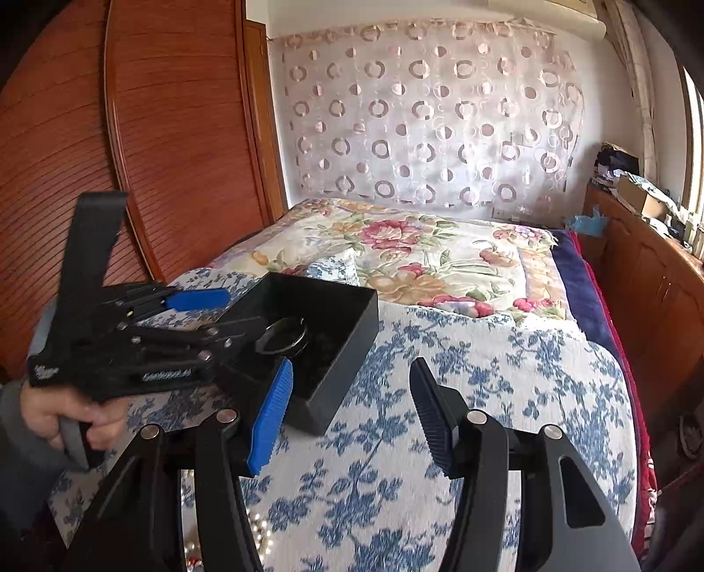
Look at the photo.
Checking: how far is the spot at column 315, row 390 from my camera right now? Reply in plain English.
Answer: The spot at column 315, row 390 lies at roughly 0.165 metres from the camera.
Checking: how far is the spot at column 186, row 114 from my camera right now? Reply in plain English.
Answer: The spot at column 186, row 114 lies at roughly 0.732 metres from the camera.
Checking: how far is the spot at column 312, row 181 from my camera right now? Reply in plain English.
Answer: The spot at column 312, row 181 lies at roughly 2.163 metres from the camera.
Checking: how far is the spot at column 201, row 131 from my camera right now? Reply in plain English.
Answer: The spot at column 201, row 131 lies at roughly 0.834 metres from the camera.
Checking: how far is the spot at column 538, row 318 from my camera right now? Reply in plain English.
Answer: The spot at column 538, row 318 lies at roughly 0.619 metres from the camera.
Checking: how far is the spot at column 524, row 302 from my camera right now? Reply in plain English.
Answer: The spot at column 524, row 302 lies at roughly 0.700 metres from the camera.
